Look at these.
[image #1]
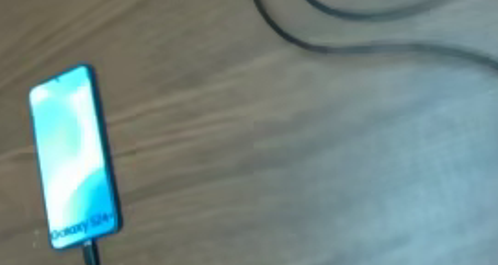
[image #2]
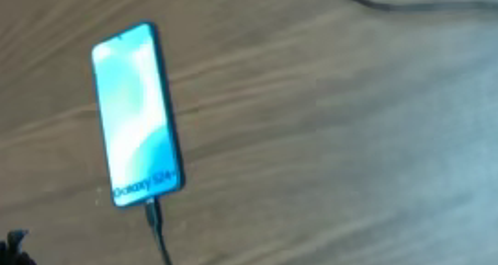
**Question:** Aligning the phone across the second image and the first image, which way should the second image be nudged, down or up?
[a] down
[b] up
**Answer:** a

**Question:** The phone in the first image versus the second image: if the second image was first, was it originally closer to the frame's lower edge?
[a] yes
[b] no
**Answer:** b

